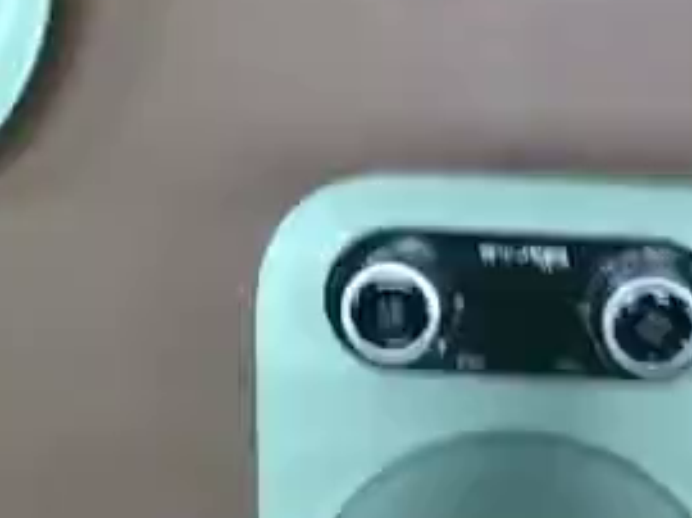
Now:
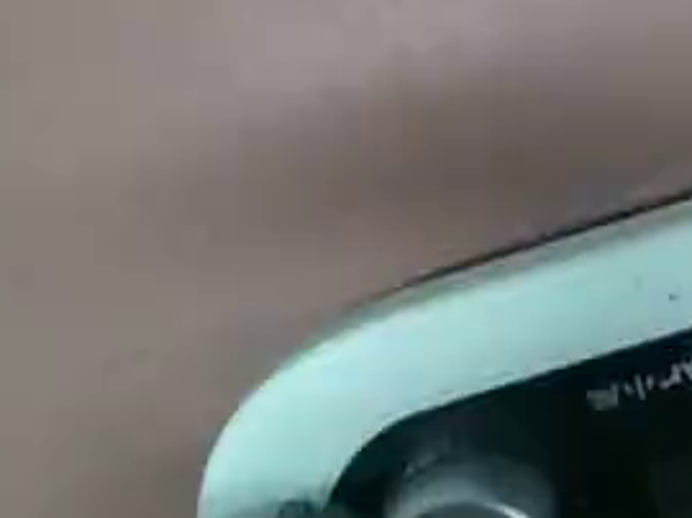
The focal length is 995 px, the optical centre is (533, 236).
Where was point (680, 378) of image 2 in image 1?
[527, 257]
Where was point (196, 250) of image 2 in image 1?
[305, 111]
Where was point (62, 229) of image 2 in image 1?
[238, 74]
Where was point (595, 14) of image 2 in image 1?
[563, 64]
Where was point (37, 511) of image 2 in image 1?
[164, 221]
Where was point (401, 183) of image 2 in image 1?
[428, 116]
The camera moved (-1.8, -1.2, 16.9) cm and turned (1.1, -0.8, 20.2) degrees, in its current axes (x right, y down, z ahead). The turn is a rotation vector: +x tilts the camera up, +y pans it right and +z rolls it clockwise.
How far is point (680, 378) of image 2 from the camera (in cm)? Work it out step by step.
Match in image 1: (527, 257)
Lens distortion: small
Without the rotation = (527, 257) rotated by (-1.1, 0.8, -20.2) degrees = (552, 274)
Disparity in x = 552 - 680 = -128 px
Pixels from centre = 552 - 533 = 19 px
Depth = (focal length * move right - pixels from centre * move ahead) / disparity = (995 * (-1.8) - 19 * 16.9) / (-128) = (-1791 - 321.1) / (-128) = -2112.1 / (-128) = 16.5 cm
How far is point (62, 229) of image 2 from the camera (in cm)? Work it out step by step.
Match in image 1: (238, 74)
Lens distortion: small
Without the rotation = (238, 74) rotated by (-1.1, 0.8, -20.2) degrees = (219, 202)
Disparity in x = 219 - 62 = 157 px
Pixels from centre = 219 - 533 = -314 px
Depth = (focal length * move right - pixels from centre * move ahead) / disparity = (995 * (-1.8) - (-314) * 16.9) / 157 = (-1791 - (-5306.6)) / 157 = 3515.6 / 157 = 22.4 cm
